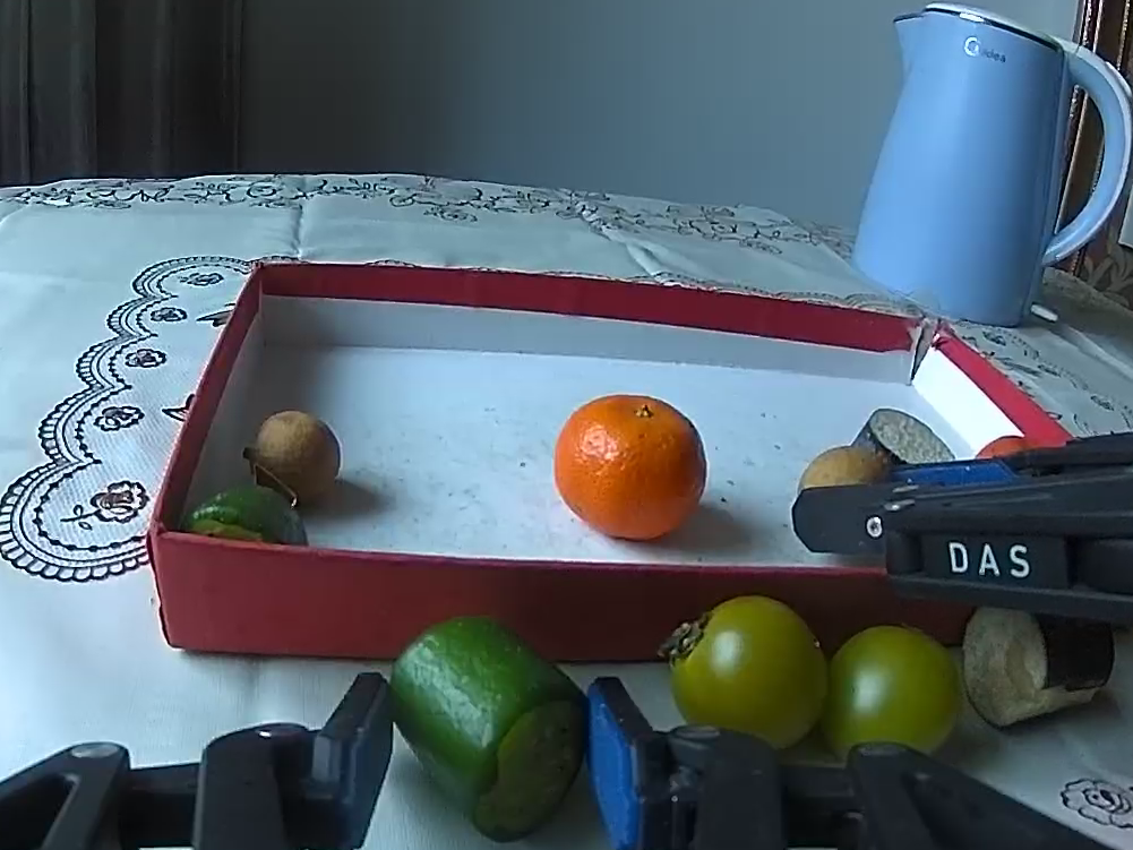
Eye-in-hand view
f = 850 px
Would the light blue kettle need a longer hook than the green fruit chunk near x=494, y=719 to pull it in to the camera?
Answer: yes
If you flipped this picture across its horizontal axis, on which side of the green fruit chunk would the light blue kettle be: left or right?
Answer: right
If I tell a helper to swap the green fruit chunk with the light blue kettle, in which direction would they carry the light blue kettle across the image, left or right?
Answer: left
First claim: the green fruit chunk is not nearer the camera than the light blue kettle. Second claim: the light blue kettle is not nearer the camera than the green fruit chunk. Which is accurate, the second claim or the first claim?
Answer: the second claim
